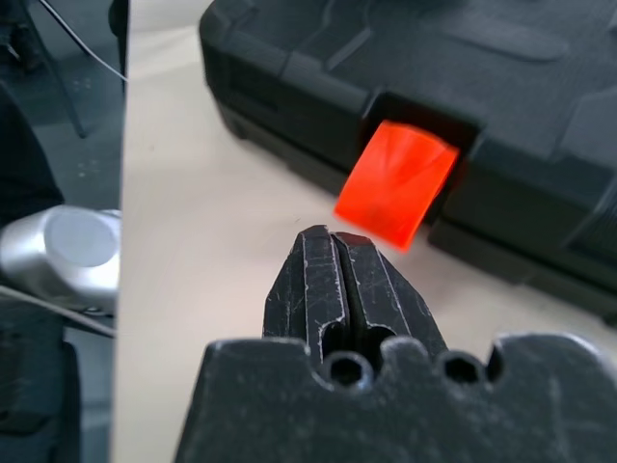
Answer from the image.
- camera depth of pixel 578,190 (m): 0.111
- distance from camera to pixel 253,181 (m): 0.197
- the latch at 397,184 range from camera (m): 0.122
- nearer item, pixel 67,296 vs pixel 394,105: pixel 394,105
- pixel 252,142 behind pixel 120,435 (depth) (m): 0.075
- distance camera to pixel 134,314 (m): 0.160
